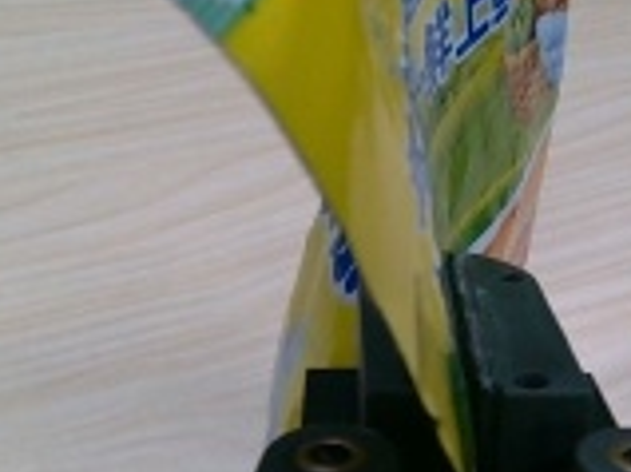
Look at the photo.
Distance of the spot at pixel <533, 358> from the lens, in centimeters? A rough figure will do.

approx. 9 cm

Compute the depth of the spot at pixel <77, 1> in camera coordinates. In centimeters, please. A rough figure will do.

approx. 42 cm

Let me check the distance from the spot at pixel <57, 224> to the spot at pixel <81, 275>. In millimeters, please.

approx. 27 mm

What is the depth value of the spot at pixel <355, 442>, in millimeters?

approx. 76 mm

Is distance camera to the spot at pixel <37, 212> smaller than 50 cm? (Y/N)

Y

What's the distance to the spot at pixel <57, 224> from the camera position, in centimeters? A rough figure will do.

approx. 30 cm

